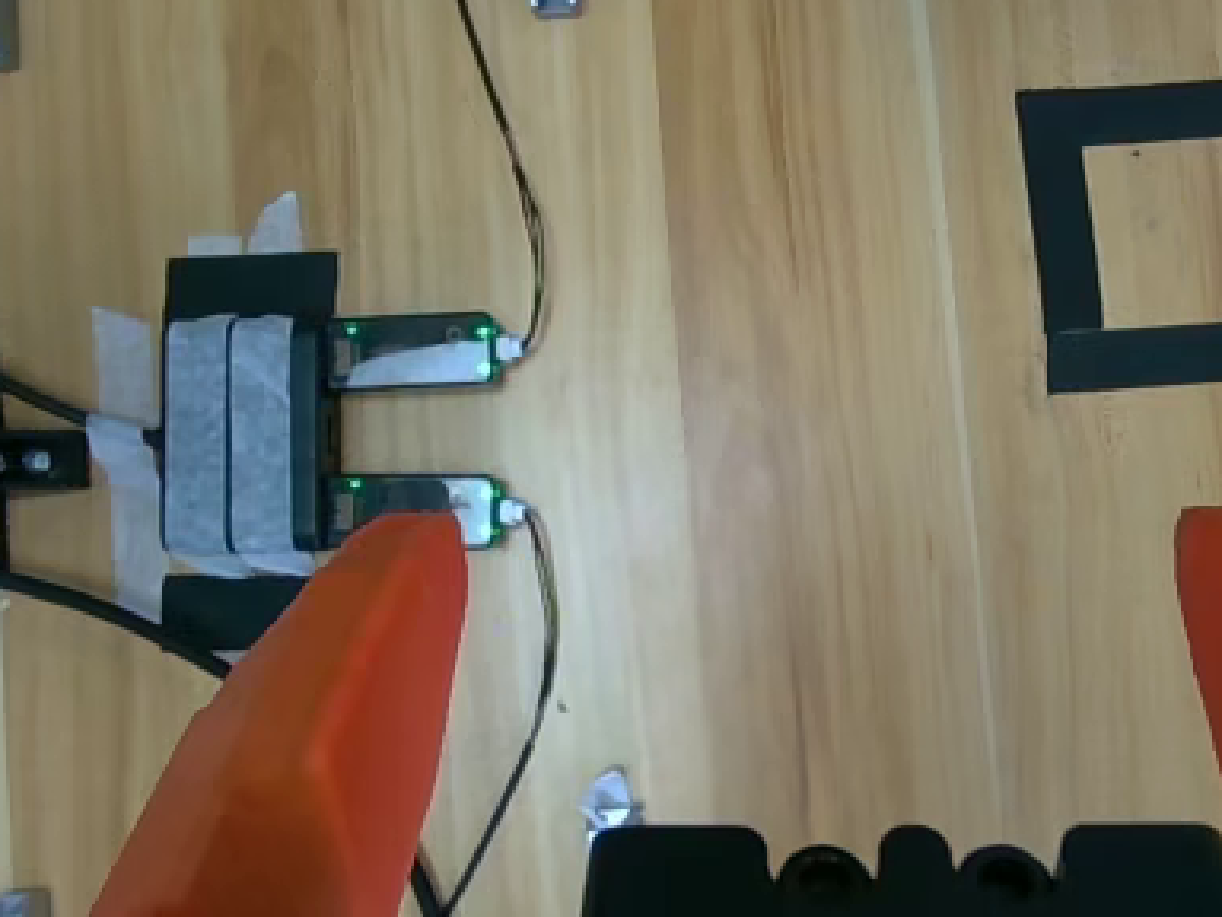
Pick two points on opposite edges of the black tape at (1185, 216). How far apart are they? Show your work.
Physical size ≈ 10.0 cm
Opposite edges: (1175, 85), (1198, 383)
Size in pixels = √((1198 − 1175)² + (383 − 85)²) = 299 px
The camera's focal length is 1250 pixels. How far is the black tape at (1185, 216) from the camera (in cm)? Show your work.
Distance = focal length × physical size / size in pixels = 1250 × 10.0 / 299 = 41.8 cm
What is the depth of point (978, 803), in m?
0.399
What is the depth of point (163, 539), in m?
0.386
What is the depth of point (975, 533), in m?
0.404
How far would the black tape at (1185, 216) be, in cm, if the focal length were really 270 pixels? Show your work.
Distance = focal length × physical size / size in pixels = 270 × 10.0 / 299 = 9.0 cm
